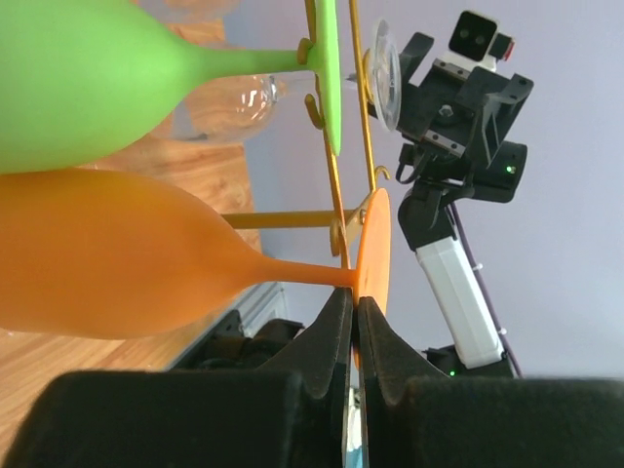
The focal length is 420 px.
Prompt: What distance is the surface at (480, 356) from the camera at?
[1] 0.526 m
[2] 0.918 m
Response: 1

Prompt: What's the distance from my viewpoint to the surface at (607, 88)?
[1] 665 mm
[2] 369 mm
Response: 1

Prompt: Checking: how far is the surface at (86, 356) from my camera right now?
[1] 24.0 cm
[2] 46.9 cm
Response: 2

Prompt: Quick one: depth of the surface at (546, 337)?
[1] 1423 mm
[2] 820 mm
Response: 2

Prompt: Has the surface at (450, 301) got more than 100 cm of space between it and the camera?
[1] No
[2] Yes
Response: 1

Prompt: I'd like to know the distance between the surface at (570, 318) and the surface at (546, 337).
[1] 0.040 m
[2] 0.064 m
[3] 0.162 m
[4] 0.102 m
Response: 2

